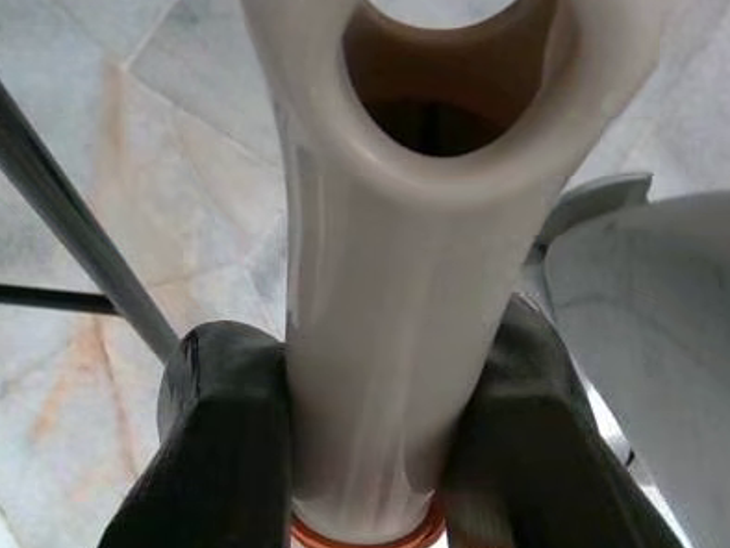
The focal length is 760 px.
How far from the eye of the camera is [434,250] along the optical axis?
0.061m

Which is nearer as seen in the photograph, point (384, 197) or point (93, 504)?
point (384, 197)

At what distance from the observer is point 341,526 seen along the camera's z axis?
0.313ft

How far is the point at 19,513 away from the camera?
0.710 meters

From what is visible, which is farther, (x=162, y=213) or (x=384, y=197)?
(x=162, y=213)

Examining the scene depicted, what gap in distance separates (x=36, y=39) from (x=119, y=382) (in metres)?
0.314

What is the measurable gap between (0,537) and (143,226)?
357 mm

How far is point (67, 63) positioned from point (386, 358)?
666 millimetres

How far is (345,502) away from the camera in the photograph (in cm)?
9.1

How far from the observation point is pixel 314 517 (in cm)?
9.5

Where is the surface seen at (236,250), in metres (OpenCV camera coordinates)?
(-0.114, -0.020, 0.657)

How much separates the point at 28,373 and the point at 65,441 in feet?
0.245

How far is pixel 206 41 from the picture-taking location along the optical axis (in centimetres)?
64.0

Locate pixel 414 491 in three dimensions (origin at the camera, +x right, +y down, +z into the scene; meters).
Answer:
(0.006, 0.026, 0.090)

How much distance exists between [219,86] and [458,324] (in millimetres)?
612

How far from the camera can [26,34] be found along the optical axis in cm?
65.0

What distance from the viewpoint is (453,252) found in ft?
0.202

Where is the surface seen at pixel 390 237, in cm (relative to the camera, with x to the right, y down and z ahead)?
(0.2, -0.3, 6.1)

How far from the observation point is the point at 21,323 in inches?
26.84

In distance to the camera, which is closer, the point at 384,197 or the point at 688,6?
the point at 384,197
